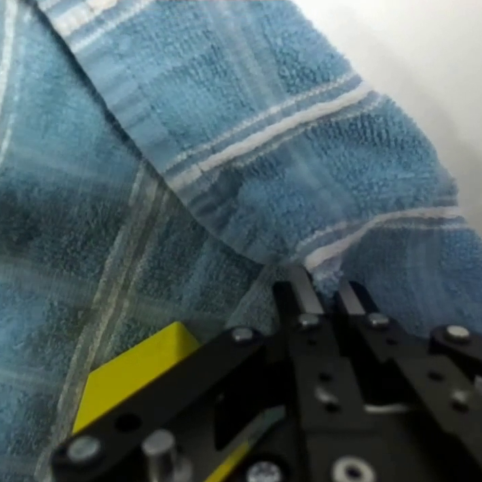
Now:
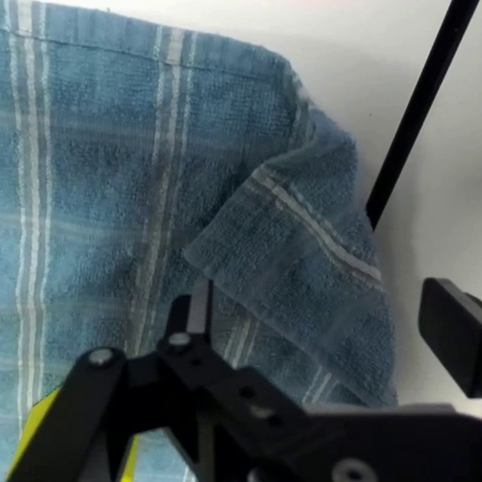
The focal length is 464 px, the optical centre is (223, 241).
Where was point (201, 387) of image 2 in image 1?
on the gripper
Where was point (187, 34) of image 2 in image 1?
out of view
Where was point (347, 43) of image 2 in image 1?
out of view
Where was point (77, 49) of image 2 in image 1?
out of view
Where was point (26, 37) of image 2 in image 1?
out of view
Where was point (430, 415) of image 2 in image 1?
on the gripper
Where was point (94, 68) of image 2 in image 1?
out of view
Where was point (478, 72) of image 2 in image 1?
out of view
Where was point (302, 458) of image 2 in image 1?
on the gripper
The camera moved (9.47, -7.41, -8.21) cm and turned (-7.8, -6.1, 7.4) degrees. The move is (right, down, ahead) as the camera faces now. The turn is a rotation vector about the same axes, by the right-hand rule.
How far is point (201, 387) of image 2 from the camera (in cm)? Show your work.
Same point in image 1: it moves with the camera, so can't triangulate
Depth by eye ≈ 9.7 cm
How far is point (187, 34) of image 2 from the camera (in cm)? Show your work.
Same point in image 1: out of view, so can't triangulate
Depth by eye ≈ 18.8 cm
